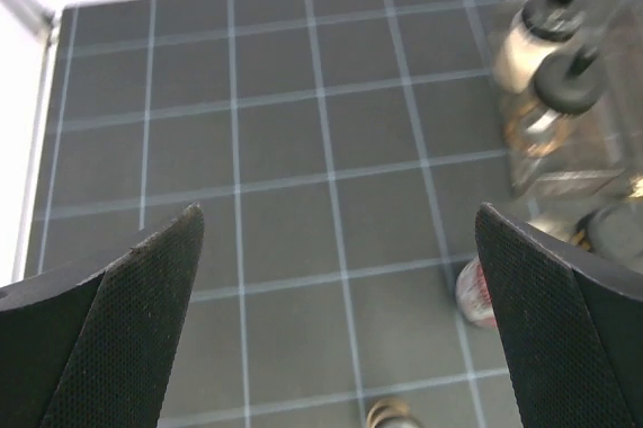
Does a 1 inch opening suffice to grasp the black cap at [569, 86] across its width?

No

Where along the depth axis is the black cap at [569, 86], counting from the camera?

15.6 inches

